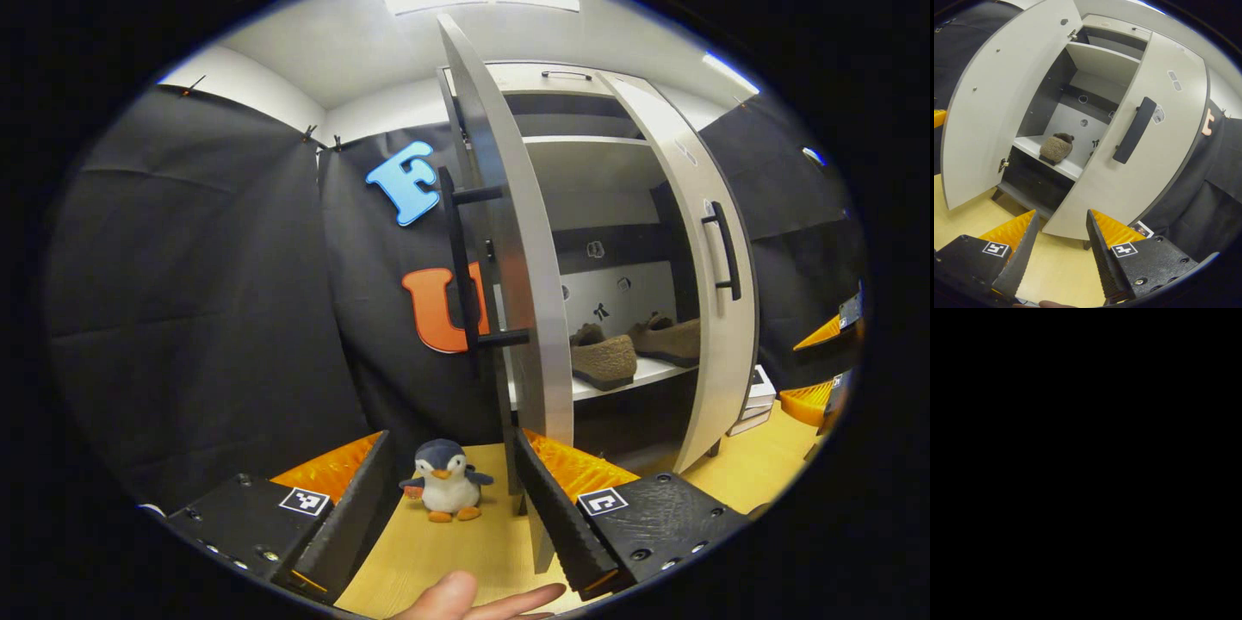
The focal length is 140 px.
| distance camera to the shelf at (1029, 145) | 0.426 meters |
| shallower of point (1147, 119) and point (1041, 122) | point (1147, 119) |
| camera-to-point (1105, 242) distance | 0.080 meters |
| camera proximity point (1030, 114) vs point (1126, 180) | point (1126, 180) |
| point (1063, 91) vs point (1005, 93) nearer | point (1005, 93) |
